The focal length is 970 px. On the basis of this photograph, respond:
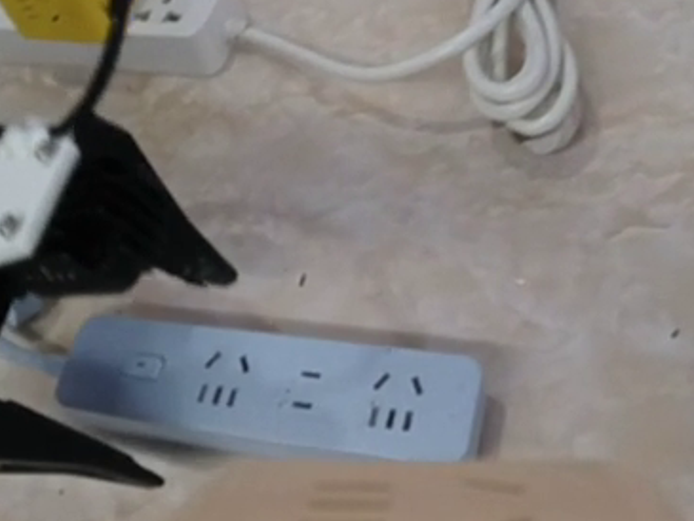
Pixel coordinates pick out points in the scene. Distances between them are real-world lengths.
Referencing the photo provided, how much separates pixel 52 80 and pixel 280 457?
28.4 cm

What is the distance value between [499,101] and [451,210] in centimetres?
5.6

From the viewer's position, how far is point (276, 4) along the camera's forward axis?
52.6 cm

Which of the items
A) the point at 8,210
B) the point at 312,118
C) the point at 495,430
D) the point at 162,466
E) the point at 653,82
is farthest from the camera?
the point at 312,118

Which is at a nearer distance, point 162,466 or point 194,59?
point 162,466

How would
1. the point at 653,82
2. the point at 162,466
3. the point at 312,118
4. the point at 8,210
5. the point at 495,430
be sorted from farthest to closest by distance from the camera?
the point at 312,118 > the point at 653,82 > the point at 162,466 > the point at 495,430 > the point at 8,210

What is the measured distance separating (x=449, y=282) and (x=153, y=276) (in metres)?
0.139

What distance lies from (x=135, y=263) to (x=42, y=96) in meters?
0.300

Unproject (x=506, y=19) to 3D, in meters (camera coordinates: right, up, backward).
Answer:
(0.070, 0.107, -0.419)

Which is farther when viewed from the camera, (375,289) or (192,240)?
(375,289)

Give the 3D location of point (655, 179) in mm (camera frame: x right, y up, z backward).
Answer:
(133, 35, -406)

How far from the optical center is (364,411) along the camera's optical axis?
352 millimetres

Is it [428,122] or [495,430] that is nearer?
[495,430]

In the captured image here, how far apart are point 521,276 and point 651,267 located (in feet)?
0.175

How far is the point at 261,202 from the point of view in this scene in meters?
0.453

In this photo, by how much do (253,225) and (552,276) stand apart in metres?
0.140

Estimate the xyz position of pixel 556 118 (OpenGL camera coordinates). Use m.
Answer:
(0.087, 0.059, -0.395)

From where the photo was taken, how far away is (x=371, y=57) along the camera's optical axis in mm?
485

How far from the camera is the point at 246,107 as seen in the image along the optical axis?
19.23 inches

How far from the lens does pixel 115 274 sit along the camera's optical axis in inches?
10.69

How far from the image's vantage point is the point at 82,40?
0.501 metres

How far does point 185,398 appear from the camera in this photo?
0.374 m

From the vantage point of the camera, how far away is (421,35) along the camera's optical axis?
485mm
